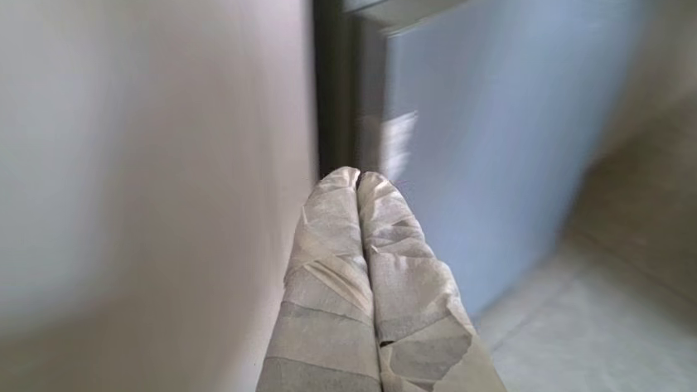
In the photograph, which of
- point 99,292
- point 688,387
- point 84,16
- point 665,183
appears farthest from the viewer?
point 665,183

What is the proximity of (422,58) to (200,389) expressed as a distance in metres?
0.53

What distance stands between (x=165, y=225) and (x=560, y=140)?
68.9cm

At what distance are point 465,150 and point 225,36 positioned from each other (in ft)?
1.25

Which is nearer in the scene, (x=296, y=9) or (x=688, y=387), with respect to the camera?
(x=296, y=9)

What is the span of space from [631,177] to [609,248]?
0.983 ft

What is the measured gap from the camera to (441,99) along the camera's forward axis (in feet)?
2.04

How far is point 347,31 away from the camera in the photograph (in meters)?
0.53

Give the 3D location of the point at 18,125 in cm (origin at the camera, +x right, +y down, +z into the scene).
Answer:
(-24.3, -5.2, 38.1)

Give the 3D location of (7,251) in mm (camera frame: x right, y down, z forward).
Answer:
(-285, 46, 426)

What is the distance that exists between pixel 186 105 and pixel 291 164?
168 millimetres

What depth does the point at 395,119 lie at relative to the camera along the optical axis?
57.7cm

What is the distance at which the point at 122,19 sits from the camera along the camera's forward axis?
15.50 inches

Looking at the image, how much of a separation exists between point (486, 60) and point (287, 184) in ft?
0.89

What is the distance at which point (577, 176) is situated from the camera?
1112mm

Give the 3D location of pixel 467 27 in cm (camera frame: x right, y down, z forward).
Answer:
(12.4, -17.6, 58.5)

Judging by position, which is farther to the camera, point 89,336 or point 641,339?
point 641,339

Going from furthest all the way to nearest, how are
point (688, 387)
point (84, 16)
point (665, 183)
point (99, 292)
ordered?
point (665, 183) → point (688, 387) → point (99, 292) → point (84, 16)

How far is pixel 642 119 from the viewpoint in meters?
1.65

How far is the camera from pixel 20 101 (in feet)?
1.23

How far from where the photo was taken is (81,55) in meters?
0.39

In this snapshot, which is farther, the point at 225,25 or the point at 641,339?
the point at 641,339

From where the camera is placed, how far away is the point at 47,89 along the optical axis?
383mm
